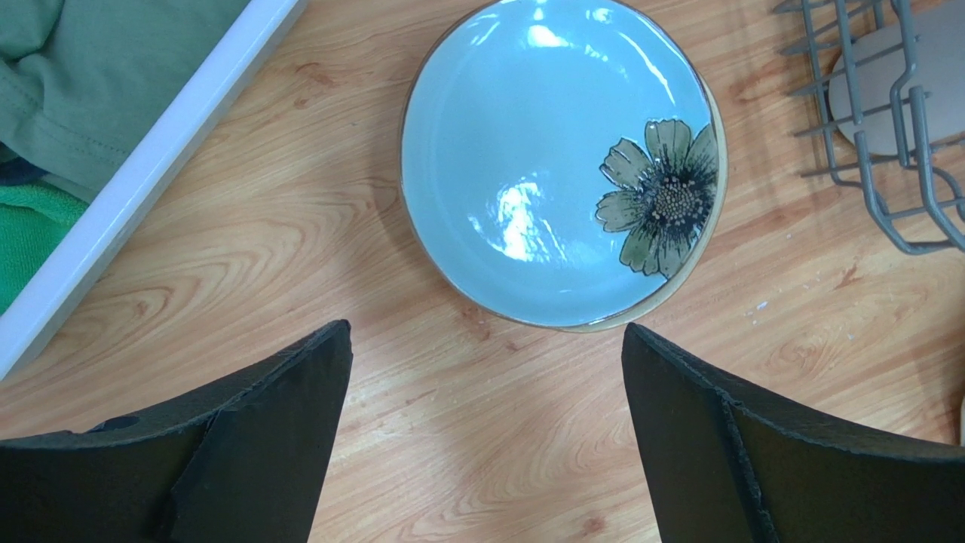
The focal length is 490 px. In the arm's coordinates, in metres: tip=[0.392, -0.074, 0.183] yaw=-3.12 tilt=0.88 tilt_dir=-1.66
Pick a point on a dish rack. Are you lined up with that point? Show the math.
Dish rack: pixel (819, 40)
Where the gripper would land if it went straight down: (454, 304)
Gap right in the picture ≈ 0.260 m
Gap up in the picture ≈ 0.188 m
Picture right, in the arm's axes = (cos(yaw), sin(yaw)) = (cos(-3.12), sin(-3.12)) = (-1.000, -0.022)
Picture up, in the arm's axes = (-sin(yaw), cos(yaw)) = (0.022, -1.000)
Move = gap right × picture right + gap up × picture up = 0.260 × (-1.000, -0.022) + 0.188 × (0.022, -1.000) = (-0.256, -0.194) m
Goal = tip + move = (0.392, -0.074) + (-0.256, -0.194) = (0.136, -0.268) m
Distance to move = √((-0.256)² + (-0.194)²) = 0.321 m
Lined up (within 0.02 m)? 0.321 ≥ 0.02, so no
